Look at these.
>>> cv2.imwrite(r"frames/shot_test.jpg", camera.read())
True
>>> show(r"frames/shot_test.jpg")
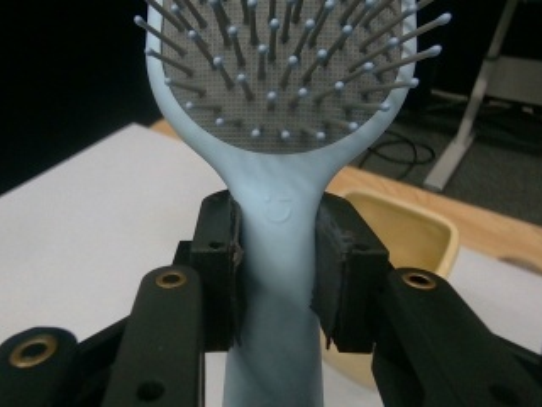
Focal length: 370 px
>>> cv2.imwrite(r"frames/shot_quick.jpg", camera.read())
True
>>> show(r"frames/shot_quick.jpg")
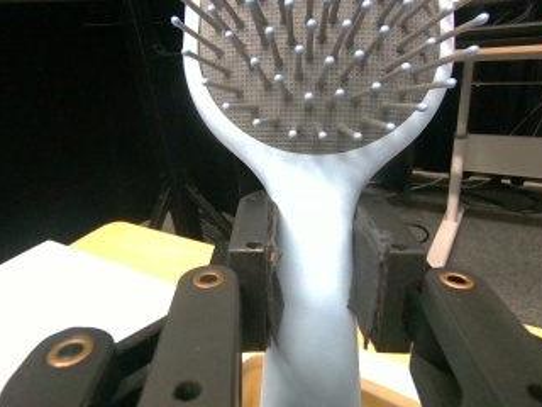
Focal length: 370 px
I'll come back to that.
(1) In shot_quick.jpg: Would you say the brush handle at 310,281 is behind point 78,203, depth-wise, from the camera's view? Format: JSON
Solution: {"value": false}
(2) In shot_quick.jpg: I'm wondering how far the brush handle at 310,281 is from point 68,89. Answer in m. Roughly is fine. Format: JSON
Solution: {"value_m": 1.22}
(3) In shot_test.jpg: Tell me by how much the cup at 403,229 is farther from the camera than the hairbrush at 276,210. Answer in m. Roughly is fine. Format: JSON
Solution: {"value_m": 0.19}
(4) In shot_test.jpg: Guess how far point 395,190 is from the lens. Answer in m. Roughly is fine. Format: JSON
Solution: {"value_m": 0.48}
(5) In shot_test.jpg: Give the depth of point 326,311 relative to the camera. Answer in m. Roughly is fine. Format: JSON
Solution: {"value_m": 0.08}
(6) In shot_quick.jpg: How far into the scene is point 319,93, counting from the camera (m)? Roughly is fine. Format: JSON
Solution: {"value_m": 0.08}
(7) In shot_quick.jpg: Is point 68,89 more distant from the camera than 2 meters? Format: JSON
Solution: {"value": false}
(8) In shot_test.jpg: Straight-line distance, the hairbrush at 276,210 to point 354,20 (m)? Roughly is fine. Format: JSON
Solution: {"value_m": 0.05}
